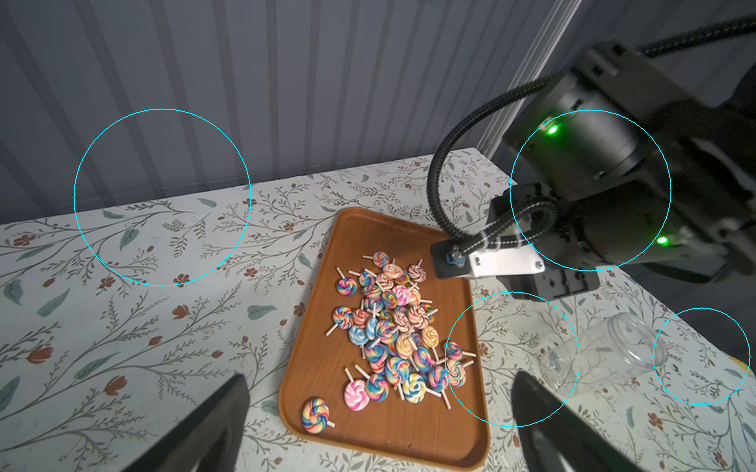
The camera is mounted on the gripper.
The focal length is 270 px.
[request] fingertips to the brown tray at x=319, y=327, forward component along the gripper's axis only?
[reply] roughly 17 cm
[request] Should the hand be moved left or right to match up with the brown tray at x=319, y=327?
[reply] left
